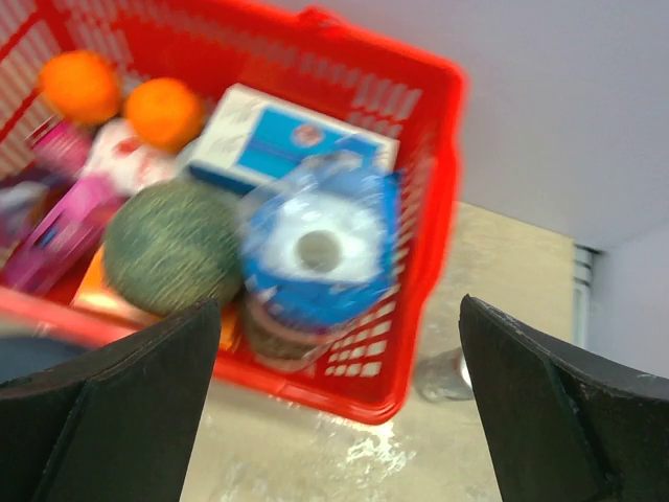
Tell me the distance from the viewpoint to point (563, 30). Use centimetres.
approximately 35.0 centimetres
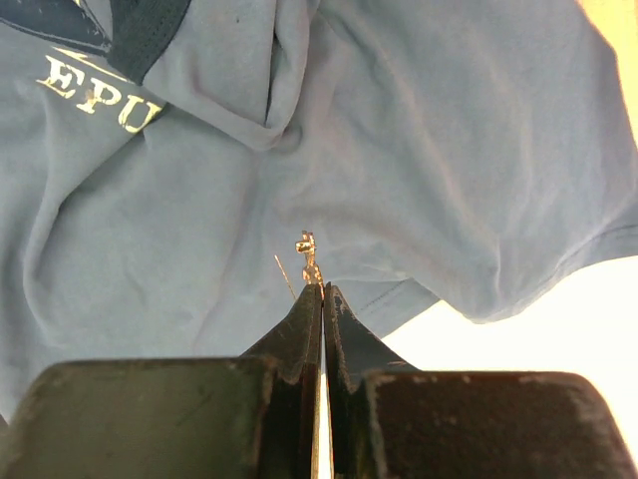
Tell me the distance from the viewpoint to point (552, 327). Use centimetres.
approximately 31.1 centimetres
